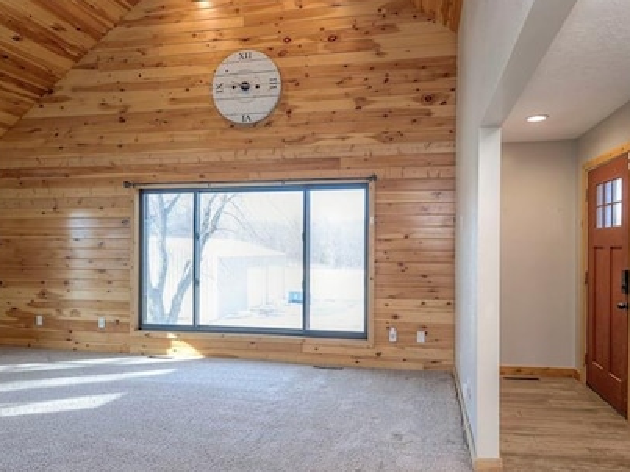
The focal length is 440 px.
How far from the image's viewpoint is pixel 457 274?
4.06 metres

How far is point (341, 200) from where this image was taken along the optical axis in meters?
4.70

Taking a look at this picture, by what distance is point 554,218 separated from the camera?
4.13 m

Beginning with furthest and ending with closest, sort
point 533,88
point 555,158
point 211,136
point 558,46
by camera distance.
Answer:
point 211,136, point 555,158, point 533,88, point 558,46

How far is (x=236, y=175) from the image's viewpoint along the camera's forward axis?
4.91 metres

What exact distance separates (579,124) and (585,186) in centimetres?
61

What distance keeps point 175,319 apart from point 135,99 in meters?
2.57

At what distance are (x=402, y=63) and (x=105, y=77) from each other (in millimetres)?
3402

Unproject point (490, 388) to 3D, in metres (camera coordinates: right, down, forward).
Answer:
(0.99, 0.86, 2.37)

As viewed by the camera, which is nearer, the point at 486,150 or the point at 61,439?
the point at 486,150

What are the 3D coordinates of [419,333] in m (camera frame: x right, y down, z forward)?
(1.07, 0.99, 4.34)

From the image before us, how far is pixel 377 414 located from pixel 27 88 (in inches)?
205

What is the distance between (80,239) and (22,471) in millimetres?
3379

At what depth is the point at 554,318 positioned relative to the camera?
4.11m

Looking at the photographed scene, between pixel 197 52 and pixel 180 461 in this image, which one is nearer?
pixel 180 461

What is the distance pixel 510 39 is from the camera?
156 cm

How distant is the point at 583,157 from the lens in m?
3.88

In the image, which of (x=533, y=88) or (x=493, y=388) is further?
(x=533, y=88)

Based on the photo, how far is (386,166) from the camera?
14.7 feet

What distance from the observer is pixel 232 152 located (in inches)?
194

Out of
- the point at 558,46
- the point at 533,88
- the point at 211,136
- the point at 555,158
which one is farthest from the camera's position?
the point at 211,136

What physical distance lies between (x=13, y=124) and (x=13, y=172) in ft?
1.90

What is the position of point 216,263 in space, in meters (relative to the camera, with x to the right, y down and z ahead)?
(-1.11, 0.32, 5.11)
